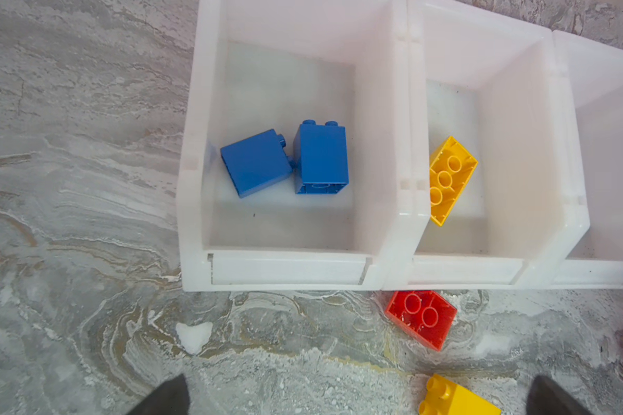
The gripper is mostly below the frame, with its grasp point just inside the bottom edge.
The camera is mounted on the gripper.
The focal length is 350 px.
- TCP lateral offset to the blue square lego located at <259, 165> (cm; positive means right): -6.4
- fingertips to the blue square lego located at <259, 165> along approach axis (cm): 16.0
